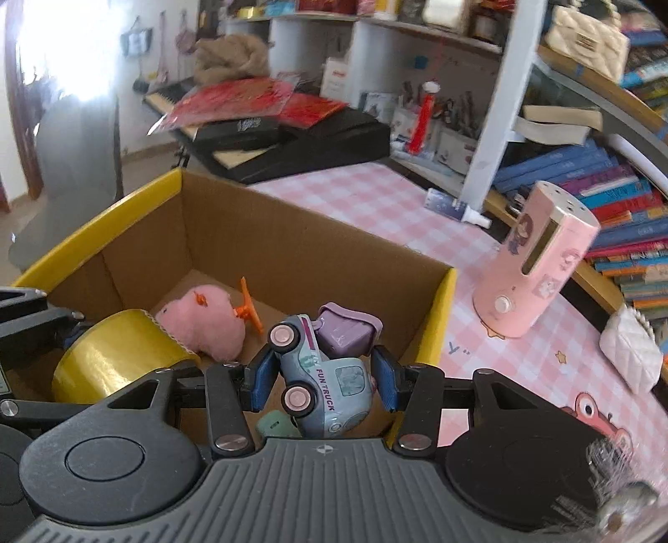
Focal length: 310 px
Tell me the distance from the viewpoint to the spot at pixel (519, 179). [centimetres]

45.2

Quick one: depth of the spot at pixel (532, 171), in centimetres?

42.8

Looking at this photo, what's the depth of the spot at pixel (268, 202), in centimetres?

21.9

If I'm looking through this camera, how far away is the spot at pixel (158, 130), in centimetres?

60.8

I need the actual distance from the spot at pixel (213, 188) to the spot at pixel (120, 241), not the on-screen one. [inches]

3.4

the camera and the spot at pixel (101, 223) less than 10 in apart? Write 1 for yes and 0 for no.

1

